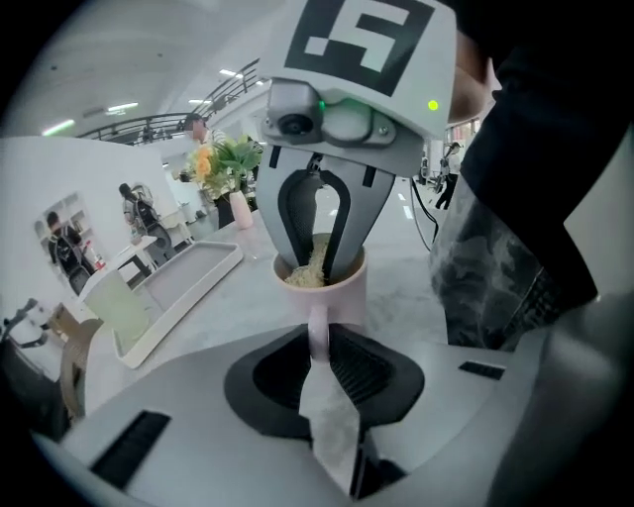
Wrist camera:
The segment joining the cup @ <326, 281> and the spot at pixel <413, 159> has a length of 12 centimetres.
In this photo, of the spot at pixel <387, 307> and the cup @ <326, 281>, the more distant one is the spot at pixel <387, 307>.
The segment joining the spot at pixel <391, 233> and the spot at pixel <264, 264> has a length of 29 centimetres.
By my estimate, the spot at pixel <349, 285> is 10 centimetres from the camera.
Of the spot at pixel <288, 204> and the spot at pixel <264, 264>, the more remote from the camera is the spot at pixel <264, 264>.
